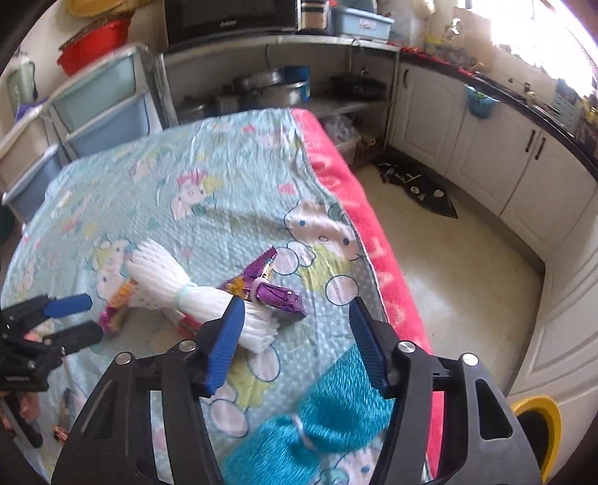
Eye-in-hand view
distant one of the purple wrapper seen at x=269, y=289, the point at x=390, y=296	The point at x=390, y=296
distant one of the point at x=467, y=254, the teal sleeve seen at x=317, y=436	The point at x=467, y=254
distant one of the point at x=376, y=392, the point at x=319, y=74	The point at x=319, y=74
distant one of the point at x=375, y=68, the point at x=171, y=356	The point at x=375, y=68
